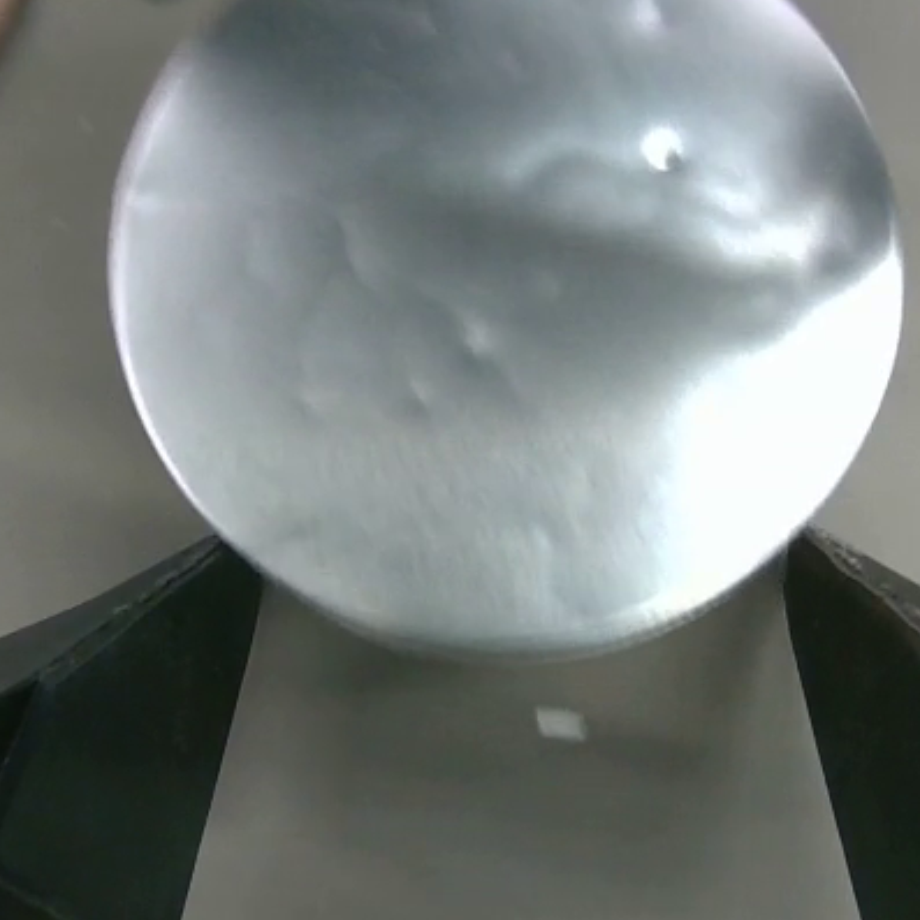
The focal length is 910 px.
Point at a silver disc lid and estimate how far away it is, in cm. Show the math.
Location: (508, 263)
Edges: (220, 534), (800, 14)
Apparent span = √((800 - 220)² + (534 - 14)²) = 779 px
True span ≈ 8.2 cm
Depth = focal length · true span / apparent span = 910 · 8.2 / 779 = 9.6 cm
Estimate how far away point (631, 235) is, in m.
0.09
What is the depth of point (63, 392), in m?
0.16
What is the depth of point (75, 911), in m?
0.09
